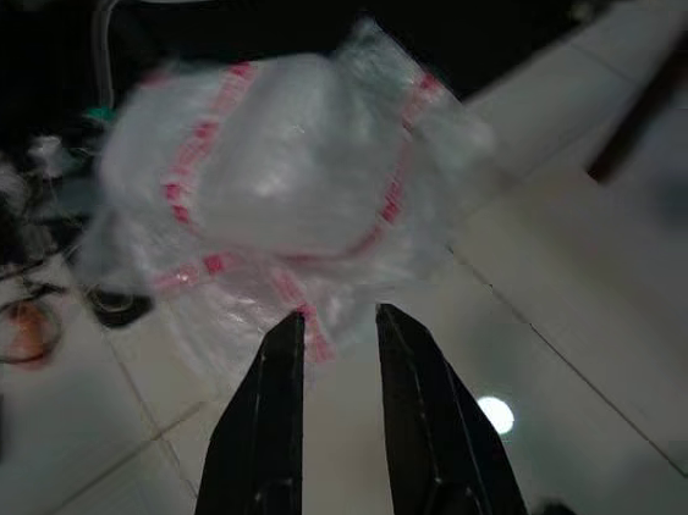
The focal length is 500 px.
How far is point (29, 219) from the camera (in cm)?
91.0
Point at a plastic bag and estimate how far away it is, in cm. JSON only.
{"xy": [279, 186], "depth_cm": 59.5}
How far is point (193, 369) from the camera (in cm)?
78.7
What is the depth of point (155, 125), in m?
0.722
